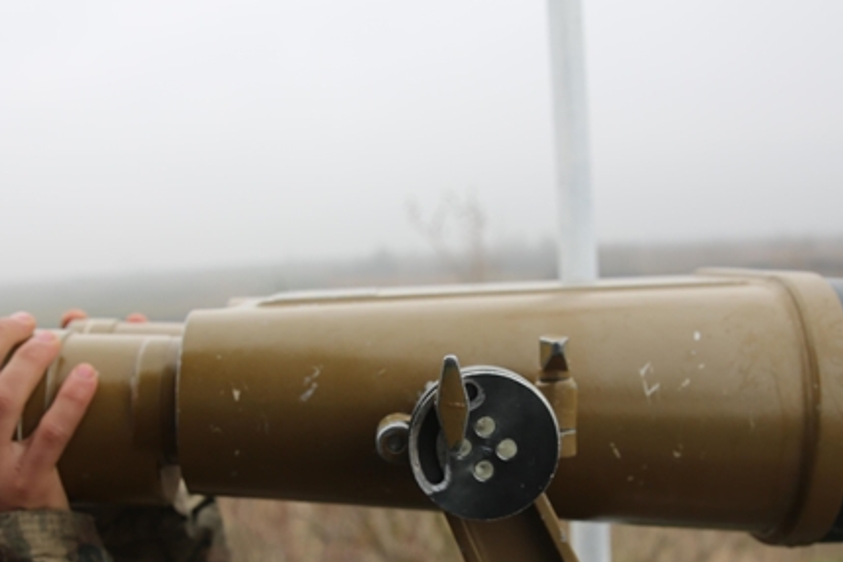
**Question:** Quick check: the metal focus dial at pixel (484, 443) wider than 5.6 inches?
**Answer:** no

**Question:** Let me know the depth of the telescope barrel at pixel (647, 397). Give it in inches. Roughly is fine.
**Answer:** 30 inches

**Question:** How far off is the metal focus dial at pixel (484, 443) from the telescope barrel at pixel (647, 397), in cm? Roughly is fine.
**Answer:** 14 centimeters

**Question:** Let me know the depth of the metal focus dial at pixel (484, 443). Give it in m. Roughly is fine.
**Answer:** 0.68 meters

